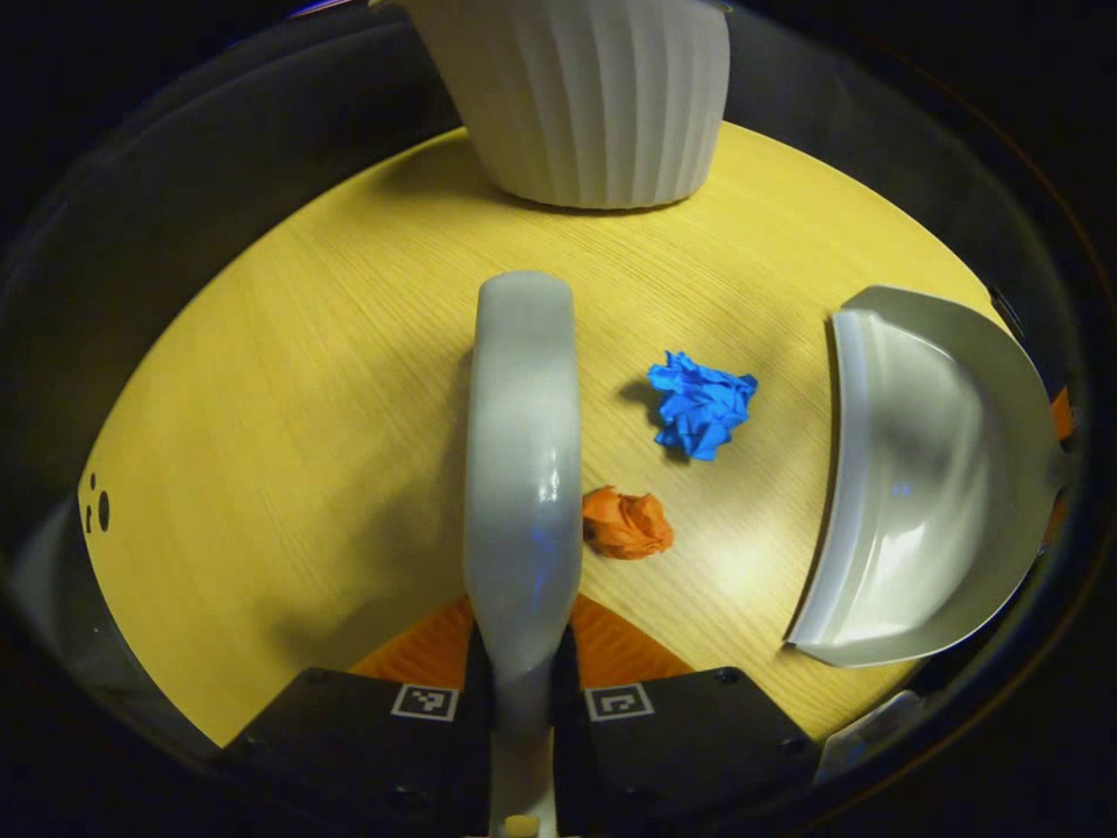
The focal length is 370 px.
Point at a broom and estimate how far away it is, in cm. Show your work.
Pixel: (523, 467)
Edge pixels: (463, 554), (581, 554)
Size in pixels = 581 - 463 = 118 px
Real size ≈ 3.4 cm
Distance from the camera = focal length × real size / size in pixels = 370 × 3.4 / 118 = 10.7 cm
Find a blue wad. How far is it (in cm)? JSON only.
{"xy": [701, 404], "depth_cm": 13.3}
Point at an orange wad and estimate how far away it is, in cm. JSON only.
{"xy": [627, 523], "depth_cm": 12.7}
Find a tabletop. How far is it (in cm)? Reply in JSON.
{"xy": [293, 442], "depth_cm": 17.5}
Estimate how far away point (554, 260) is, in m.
0.183
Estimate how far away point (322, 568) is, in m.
0.152
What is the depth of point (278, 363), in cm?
19.4
